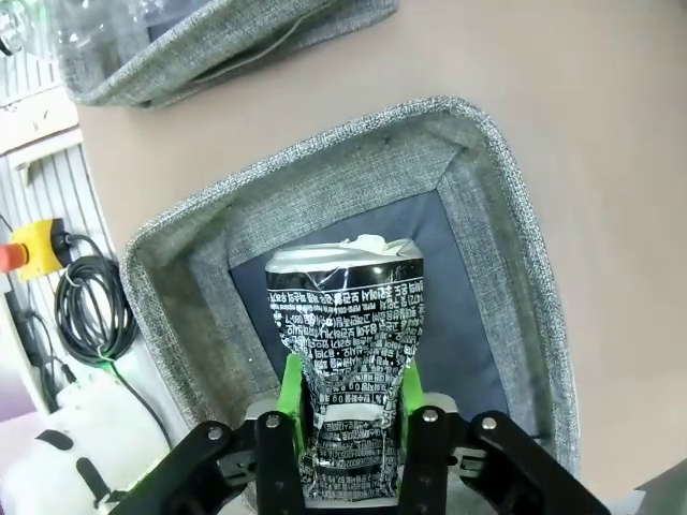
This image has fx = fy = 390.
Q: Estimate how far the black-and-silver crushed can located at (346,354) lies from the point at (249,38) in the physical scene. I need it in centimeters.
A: Measured in 3D, the distance from the point at (249,38) to the black-and-silver crushed can located at (346,354) is 19.4 cm.
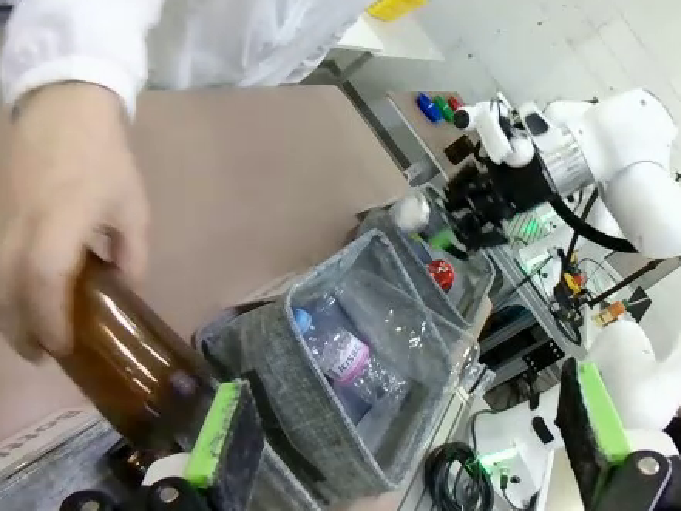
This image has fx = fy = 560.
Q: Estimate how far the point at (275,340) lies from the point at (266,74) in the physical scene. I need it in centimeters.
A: Measured in 3D, the distance from the point at (266,74) to the point at (275,340) is 58.0 cm.
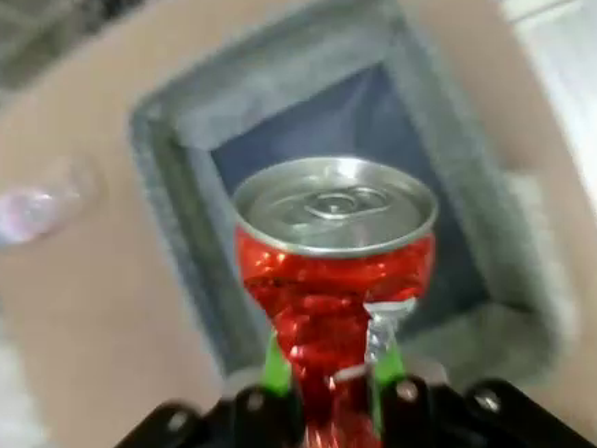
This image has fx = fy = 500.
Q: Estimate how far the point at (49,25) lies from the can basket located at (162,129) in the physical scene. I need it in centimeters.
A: Measured in 3D, the distance from the can basket located at (162,129) to the point at (49,25) is 143.3 cm.
